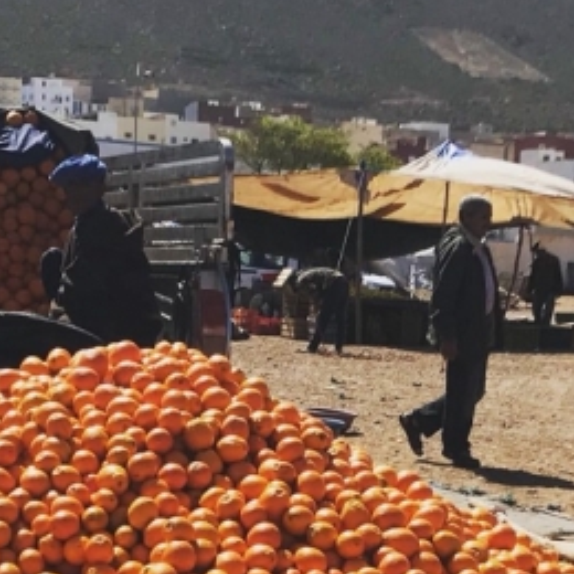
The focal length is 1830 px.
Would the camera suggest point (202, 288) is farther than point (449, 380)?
No

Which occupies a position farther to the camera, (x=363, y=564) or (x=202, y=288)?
(x=202, y=288)

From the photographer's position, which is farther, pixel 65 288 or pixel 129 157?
pixel 129 157

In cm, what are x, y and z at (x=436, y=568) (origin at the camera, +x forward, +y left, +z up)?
(656, -54, -101)

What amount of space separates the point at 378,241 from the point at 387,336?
2.51 m

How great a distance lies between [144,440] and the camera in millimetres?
6792

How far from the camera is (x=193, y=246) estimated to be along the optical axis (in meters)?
10.6

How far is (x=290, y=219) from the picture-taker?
30982 mm

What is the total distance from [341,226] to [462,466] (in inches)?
754

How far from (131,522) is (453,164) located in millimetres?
23547

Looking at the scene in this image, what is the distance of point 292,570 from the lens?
6.31m

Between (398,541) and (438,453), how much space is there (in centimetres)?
695

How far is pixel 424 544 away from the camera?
6.63 meters

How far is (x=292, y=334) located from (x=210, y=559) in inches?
932

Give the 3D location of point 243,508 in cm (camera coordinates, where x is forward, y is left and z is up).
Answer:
(655, 15, -80)

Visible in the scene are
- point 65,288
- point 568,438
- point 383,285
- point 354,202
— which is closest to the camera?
point 65,288

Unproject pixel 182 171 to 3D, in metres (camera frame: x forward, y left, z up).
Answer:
(10.97, 0.63, 0.69)

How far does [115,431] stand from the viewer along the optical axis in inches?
272

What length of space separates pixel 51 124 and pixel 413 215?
17.9m

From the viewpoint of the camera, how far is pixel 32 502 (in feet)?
21.3

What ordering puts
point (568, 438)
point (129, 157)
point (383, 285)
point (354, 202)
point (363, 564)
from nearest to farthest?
point (363, 564) → point (129, 157) → point (568, 438) → point (354, 202) → point (383, 285)

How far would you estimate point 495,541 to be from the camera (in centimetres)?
702

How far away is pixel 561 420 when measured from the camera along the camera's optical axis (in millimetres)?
17370
